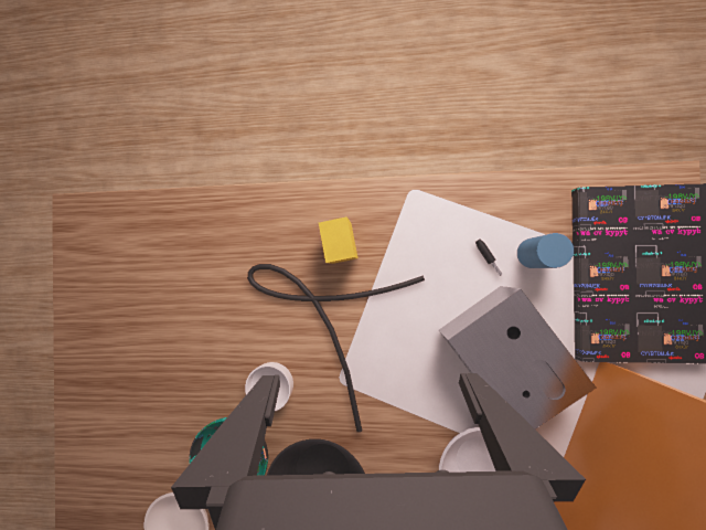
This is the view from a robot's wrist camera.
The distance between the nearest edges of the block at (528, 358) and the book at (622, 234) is 1.7 cm.
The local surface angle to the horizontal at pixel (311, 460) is 0 deg.
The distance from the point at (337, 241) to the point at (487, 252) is 17.0 cm.
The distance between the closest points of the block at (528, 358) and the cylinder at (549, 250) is 3.4 cm.
